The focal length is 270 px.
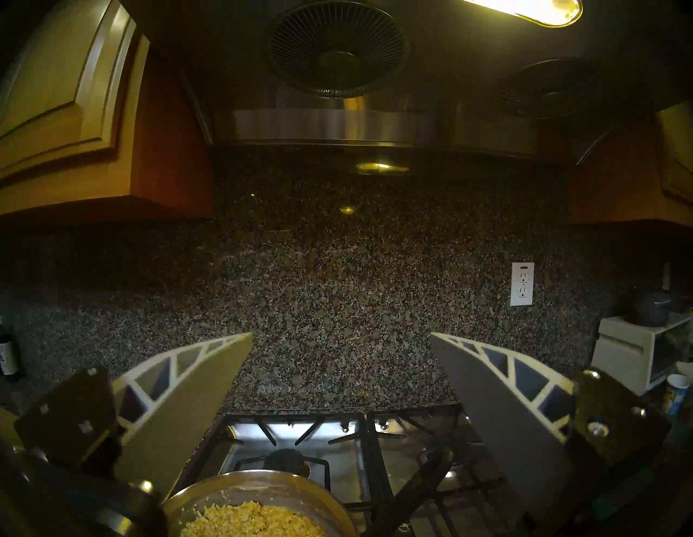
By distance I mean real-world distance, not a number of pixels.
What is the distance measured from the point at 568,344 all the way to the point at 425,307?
0.481 metres

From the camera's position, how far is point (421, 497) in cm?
16.8

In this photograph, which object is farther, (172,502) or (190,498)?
(190,498)

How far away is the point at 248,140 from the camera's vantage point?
0.517m

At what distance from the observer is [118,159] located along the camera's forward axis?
0.945 feet

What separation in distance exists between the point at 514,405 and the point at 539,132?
72.1cm

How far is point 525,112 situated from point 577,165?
0.893ft

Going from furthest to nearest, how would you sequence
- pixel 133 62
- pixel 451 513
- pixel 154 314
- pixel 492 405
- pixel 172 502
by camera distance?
pixel 154 314
pixel 451 513
pixel 133 62
pixel 172 502
pixel 492 405

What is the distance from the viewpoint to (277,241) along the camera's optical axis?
58.6 centimetres

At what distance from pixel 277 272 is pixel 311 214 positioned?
150 millimetres

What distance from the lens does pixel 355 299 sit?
0.609 meters

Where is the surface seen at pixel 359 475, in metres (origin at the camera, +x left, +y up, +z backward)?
(-0.029, -0.342, -0.392)

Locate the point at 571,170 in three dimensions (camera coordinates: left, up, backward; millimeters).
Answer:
(-623, 259, -612)

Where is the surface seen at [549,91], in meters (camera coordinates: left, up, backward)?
(-0.368, 0.310, -0.380)

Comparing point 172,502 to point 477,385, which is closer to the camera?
point 477,385

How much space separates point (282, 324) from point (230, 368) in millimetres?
523

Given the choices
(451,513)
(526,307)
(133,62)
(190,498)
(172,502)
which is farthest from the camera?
(526,307)

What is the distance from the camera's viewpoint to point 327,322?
0.608m

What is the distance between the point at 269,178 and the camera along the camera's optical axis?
1.887 ft

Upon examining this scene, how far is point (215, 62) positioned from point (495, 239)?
2.232 feet

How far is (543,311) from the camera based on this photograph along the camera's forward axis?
2.143ft

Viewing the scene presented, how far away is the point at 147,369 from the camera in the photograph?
0.223 ft
